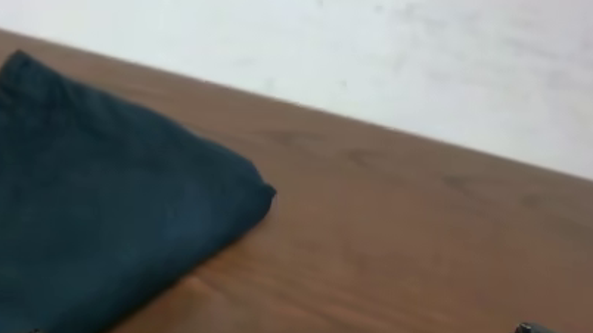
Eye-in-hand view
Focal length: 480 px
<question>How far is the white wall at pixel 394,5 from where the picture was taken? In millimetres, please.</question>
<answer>549 millimetres</answer>
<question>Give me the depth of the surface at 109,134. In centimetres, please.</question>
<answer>37.6 centimetres</answer>
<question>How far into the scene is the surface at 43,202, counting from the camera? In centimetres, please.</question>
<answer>30.6 centimetres</answer>
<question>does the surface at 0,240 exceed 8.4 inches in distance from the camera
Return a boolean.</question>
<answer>true</answer>
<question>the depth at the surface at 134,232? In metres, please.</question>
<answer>0.293 metres</answer>
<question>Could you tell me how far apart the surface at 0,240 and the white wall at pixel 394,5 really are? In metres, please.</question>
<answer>0.456 metres</answer>
